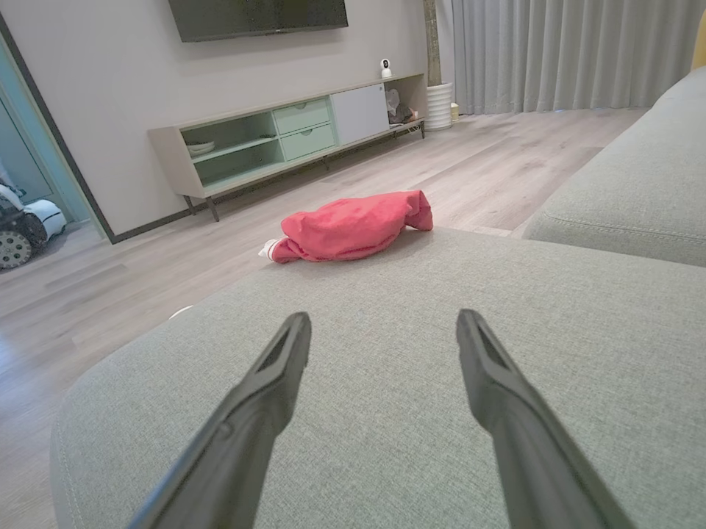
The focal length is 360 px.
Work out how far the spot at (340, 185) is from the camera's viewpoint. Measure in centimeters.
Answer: That's 226.5 cm.
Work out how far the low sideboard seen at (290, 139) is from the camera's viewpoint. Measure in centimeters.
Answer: That's 232.3 cm.
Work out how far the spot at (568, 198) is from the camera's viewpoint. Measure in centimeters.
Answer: That's 56.7 cm.
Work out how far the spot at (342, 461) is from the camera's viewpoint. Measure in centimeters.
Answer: That's 20.5 cm.
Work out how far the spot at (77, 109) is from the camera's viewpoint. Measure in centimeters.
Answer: That's 185.3 cm.
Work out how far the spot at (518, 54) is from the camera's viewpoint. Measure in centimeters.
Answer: That's 335.7 cm.
